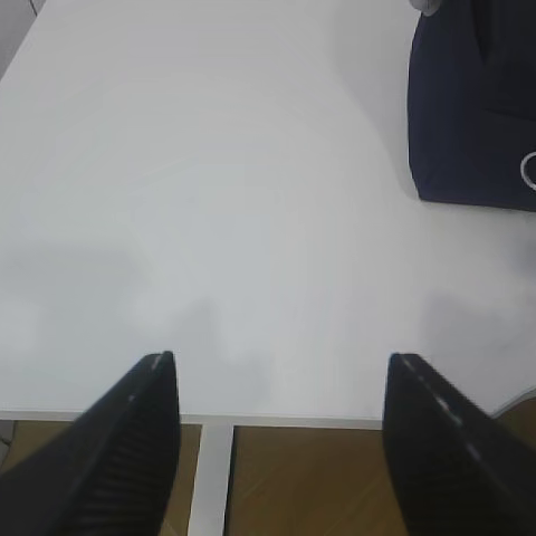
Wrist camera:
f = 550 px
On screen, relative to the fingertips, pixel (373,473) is lower.
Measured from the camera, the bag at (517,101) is 12.8 inches away.
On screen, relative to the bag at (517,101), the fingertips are lower.
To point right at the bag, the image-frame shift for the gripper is up.
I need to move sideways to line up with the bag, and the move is 5.6 inches to the right.
